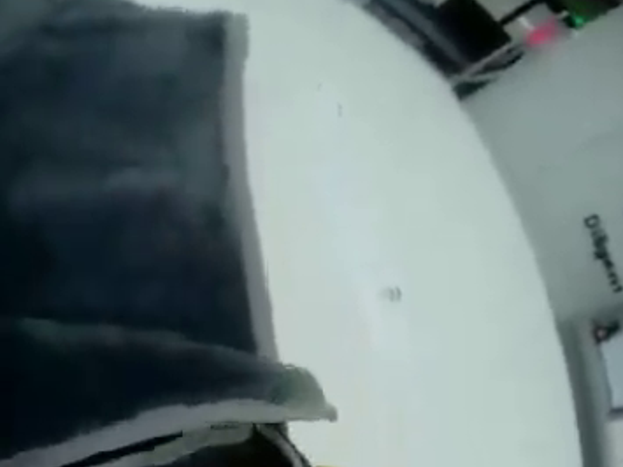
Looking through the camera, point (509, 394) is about 33.9 cm away.
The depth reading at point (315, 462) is 15.9 cm.
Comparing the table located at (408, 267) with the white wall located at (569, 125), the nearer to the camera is the table.
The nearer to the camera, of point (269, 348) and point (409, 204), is point (269, 348).
